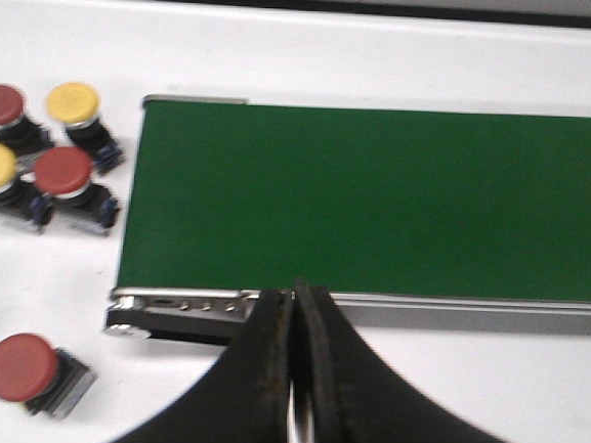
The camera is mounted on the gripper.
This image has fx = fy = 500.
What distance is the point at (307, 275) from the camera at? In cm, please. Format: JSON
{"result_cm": 32.4}

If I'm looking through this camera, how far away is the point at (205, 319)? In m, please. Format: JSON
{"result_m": 0.317}

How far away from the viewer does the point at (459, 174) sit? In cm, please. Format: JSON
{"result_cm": 36.4}

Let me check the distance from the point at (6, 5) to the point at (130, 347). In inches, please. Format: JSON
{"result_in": 15.0}

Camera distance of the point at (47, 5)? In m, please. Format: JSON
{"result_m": 0.509}

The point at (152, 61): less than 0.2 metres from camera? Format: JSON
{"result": false}

